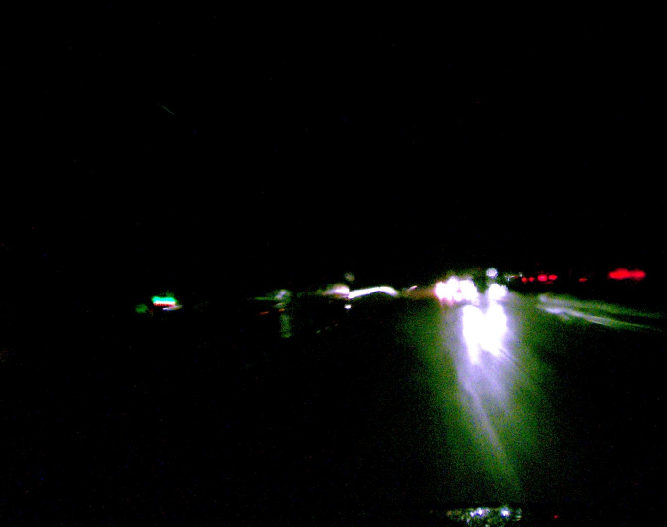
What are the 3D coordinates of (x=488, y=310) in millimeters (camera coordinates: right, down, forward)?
(9006, 2568, 22824)

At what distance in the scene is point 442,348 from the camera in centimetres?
1033

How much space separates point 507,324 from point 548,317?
319 centimetres

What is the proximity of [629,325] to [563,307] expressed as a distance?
7.03m

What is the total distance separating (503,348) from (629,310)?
6313 millimetres

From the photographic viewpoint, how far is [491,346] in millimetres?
10164

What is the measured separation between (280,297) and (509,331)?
7.56m

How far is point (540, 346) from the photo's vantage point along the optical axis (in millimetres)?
9746

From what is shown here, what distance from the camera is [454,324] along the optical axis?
16.1 metres

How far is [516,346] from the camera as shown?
32.6 feet

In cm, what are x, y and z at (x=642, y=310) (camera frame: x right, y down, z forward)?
(968, 139, 1159)

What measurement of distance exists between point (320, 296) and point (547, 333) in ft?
23.3

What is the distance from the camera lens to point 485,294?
106ft

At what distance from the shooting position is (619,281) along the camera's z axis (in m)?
18.1

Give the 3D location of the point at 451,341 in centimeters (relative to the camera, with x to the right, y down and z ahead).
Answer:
(342, 215, 1145)

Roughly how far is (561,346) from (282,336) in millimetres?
6736

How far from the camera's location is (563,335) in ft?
37.3

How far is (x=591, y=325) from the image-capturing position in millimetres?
13153
